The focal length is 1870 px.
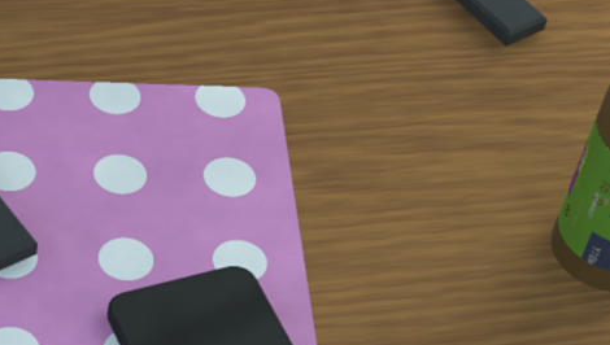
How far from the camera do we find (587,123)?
1029 mm

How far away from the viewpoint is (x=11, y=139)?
3.112 ft

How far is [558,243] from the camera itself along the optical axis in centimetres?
95.2

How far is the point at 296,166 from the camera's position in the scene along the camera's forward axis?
38.21 inches

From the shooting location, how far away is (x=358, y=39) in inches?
41.17

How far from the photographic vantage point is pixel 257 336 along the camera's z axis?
0.878m

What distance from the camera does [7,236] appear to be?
2.916ft

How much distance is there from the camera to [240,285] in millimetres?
897

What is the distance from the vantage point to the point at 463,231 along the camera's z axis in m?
0.959
